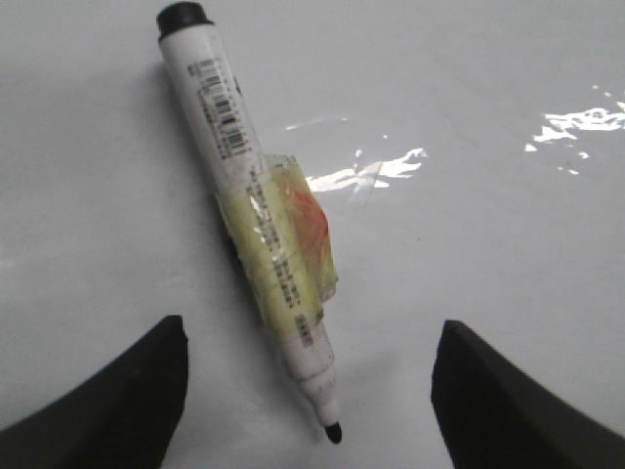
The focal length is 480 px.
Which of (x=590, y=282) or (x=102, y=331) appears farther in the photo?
(x=590, y=282)

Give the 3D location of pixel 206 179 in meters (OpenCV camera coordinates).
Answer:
(-0.034, -0.011, 0.153)

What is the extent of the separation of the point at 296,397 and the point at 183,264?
6.0 centimetres

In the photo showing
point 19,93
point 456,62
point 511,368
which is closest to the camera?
point 511,368

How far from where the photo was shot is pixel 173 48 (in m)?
0.123

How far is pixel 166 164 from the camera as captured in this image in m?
0.150

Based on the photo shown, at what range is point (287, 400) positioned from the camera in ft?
0.545

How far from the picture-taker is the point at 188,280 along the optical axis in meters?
0.155

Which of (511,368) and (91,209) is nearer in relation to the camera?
(511,368)

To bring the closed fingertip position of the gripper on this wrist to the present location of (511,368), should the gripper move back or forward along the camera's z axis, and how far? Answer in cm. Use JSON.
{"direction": "back", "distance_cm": 2.5}

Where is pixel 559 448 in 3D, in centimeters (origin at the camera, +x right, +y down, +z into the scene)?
(3.4, 3.2, 6.7)

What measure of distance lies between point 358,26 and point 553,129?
0.255 feet

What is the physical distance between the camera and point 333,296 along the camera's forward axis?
0.165 m

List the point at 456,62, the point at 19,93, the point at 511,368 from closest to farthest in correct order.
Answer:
the point at 511,368 < the point at 19,93 < the point at 456,62

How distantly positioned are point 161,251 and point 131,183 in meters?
0.023

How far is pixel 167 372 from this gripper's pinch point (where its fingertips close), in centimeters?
3.5

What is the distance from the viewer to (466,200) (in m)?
0.168

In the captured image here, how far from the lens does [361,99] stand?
0.157 m

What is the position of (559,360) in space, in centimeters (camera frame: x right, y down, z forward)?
(9.3, 5.5, 18.3)

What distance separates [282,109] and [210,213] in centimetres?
4.0

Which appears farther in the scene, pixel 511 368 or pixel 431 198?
pixel 431 198

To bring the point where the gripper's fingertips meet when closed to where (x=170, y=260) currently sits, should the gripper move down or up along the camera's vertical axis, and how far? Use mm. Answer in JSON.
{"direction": "up", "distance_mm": 19}

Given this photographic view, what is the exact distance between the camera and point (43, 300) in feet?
0.488

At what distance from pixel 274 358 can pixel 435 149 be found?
8.9 centimetres

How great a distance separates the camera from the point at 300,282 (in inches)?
5.37

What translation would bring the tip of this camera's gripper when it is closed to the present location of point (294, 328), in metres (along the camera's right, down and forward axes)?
(-0.005, -0.001, 0.020)

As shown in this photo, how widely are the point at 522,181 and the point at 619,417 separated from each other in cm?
10.5
